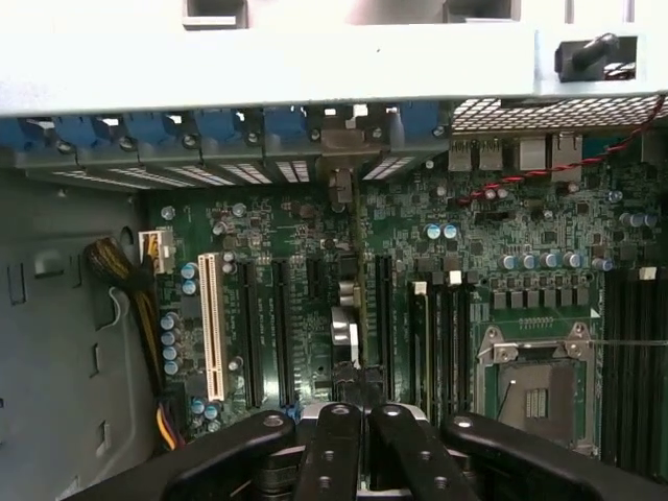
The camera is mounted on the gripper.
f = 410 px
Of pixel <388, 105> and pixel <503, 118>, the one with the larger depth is pixel <503, 118>.
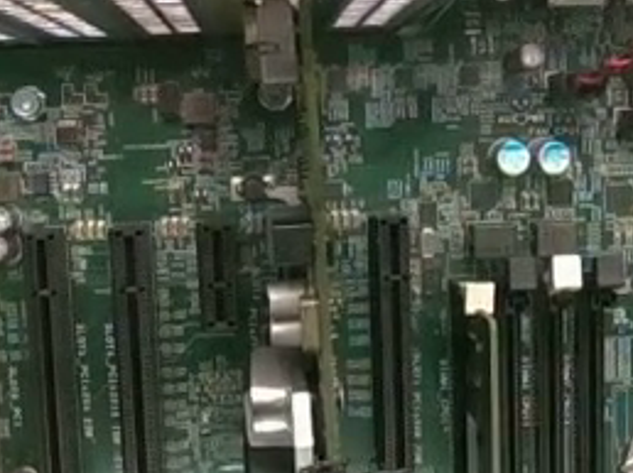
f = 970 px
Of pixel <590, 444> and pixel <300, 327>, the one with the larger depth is pixel <590, 444>.
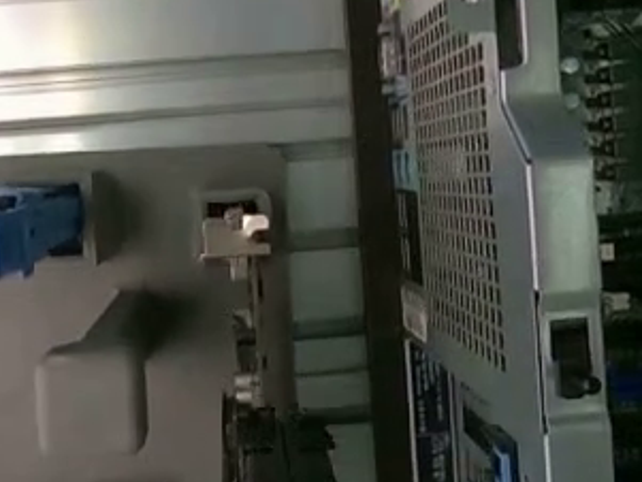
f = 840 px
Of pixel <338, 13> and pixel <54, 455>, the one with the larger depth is pixel <338, 13>.
